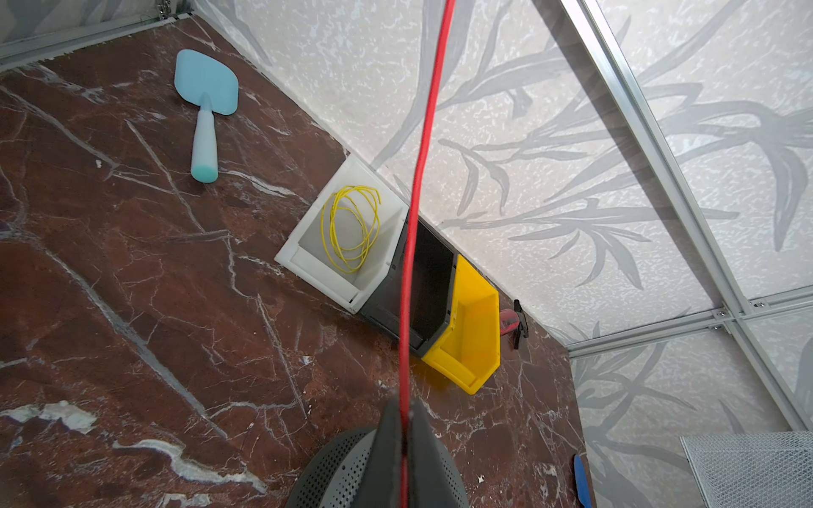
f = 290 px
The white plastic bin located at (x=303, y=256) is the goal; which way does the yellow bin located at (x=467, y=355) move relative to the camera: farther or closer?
closer
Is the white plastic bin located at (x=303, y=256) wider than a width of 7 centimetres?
Yes.
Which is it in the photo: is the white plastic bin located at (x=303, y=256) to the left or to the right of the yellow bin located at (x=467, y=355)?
left
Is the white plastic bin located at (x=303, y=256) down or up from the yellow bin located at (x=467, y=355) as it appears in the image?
up
